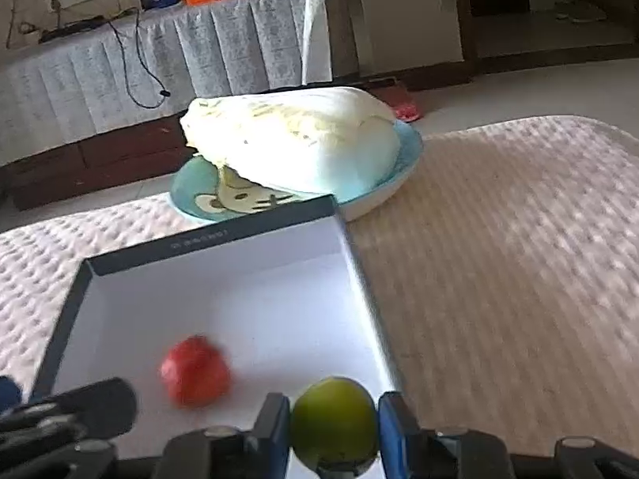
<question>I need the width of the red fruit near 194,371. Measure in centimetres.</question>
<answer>About 3.3 centimetres.</answer>
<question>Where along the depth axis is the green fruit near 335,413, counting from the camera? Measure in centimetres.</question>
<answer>13.4 centimetres or so.</answer>
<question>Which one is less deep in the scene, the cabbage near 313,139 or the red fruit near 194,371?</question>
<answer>The red fruit, it seems.</answer>
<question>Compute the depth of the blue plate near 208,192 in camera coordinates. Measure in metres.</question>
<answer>Looks like 0.494 metres.</answer>
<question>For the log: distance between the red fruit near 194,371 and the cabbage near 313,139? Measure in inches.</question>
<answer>Estimated: 7.5 inches.</answer>
